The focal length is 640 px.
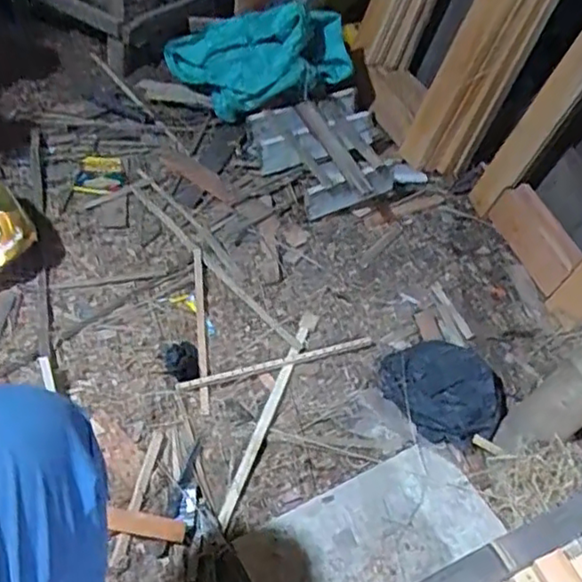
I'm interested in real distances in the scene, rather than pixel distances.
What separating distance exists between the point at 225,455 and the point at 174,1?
1080 mm

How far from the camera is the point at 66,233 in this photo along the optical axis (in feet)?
4.069

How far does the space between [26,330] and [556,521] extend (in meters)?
0.858

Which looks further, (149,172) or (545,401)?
(149,172)

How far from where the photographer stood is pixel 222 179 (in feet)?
4.672

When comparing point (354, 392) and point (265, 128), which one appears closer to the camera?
point (354, 392)

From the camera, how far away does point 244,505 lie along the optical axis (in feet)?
3.111

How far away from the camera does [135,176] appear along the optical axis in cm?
136.9

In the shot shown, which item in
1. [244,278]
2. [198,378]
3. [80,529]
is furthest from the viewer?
[244,278]

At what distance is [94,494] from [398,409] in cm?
65.8

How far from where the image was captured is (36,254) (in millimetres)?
1224

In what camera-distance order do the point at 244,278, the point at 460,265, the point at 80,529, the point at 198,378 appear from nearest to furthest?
the point at 80,529 < the point at 198,378 < the point at 244,278 < the point at 460,265

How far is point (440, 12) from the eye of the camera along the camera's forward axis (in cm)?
154.1

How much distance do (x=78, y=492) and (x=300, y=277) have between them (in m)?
0.818

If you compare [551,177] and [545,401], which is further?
[551,177]

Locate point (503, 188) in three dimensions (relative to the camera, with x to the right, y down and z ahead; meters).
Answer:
(0.476, -0.231, 1.427)

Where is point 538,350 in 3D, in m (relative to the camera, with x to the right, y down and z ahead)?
(0.473, 0.113, 1.216)

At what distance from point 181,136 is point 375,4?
1.890 feet

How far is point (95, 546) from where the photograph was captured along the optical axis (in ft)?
1.599

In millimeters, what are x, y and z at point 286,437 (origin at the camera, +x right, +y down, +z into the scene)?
(-8, 236, 1031)

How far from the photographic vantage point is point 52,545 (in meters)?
0.459

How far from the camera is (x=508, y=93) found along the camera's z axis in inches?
55.63

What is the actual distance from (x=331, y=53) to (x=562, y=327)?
75.9cm
